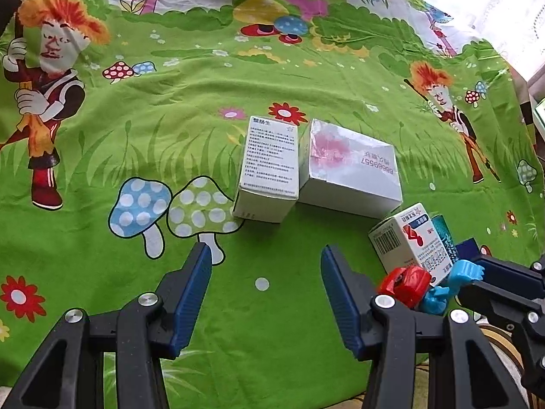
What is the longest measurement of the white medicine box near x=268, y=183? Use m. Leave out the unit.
0.077
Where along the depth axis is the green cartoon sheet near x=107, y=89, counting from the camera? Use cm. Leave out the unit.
23.0
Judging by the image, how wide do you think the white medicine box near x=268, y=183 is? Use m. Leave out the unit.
0.038
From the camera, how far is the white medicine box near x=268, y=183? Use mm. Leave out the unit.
174
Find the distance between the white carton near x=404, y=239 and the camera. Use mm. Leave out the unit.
178
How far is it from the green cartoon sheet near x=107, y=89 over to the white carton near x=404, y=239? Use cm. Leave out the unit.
30.5
